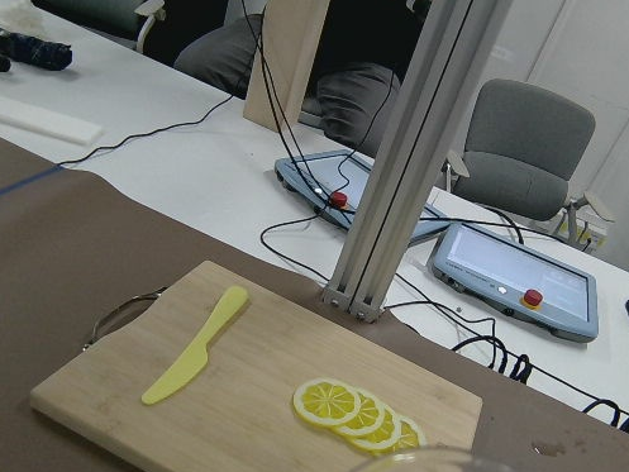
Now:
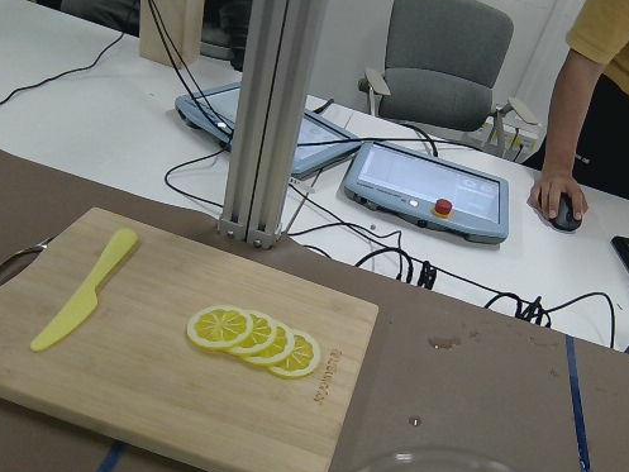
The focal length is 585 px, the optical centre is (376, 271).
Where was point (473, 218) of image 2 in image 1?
[562, 313]
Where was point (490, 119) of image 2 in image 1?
[563, 211]
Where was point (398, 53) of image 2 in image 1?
[478, 138]
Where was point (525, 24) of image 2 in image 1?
[606, 122]
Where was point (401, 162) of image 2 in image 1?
[490, 247]
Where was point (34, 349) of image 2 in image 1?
[145, 402]
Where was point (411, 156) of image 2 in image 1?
[500, 241]
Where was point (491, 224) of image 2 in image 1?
[580, 321]
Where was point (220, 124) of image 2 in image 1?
[317, 190]
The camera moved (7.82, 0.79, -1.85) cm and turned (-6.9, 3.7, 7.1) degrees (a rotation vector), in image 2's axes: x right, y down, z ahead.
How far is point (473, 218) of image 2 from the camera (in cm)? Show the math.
Match in image 1: (562, 313)
Lens distortion: small
Corrected for the turn = (562, 313) rotated by (6.9, -3.7, -7.1) degrees = (521, 222)
Parallax in x = 521 - 473 = 48 px
Pixels from centre = 521 - 376 = 145 px
Depth = (focal length * move right - pixels from centre * move ahead) / parallax = (585 * 7.82 - 145 * (-1.85)) / 48 = (4574.7 - (-268.25)) / 48 = 4842.95 / 48 = 100.9 cm
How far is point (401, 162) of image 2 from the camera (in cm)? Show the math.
Match in image 1: (490, 247)
Lens distortion: small
Corrected for the turn = (490, 247) rotated by (6.9, -3.7, -7.1) degrees = (444, 165)
Parallax in x = 444 - 401 = 43 px
Pixels from centre = 444 - 376 = 68 px
Depth = (focal length * move right - pixels from centre * move ahead) / parallax = (585 * 7.82 - 68 * (-1.85)) / 43 = (4574.7 - (-125.8)) / 43 = 4700.5 / 43 = 109.3 cm
